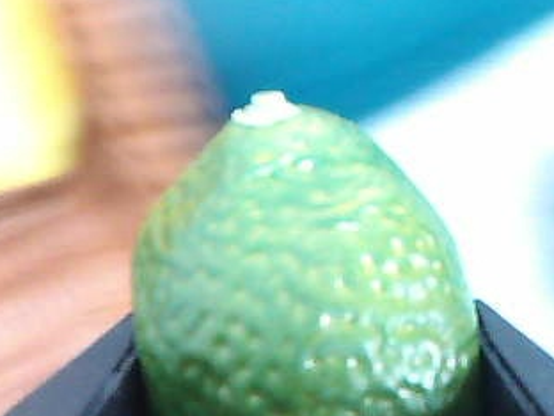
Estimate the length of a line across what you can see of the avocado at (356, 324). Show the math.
Real span ≈ 4.6 cm
Edge pixels: (136, 330), (477, 321)
Span in pixels = √((477 − 136)² + (330 − 321)²) = 341 px
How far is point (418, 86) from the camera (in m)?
0.33
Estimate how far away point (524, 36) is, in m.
0.35
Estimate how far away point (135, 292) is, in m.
0.11
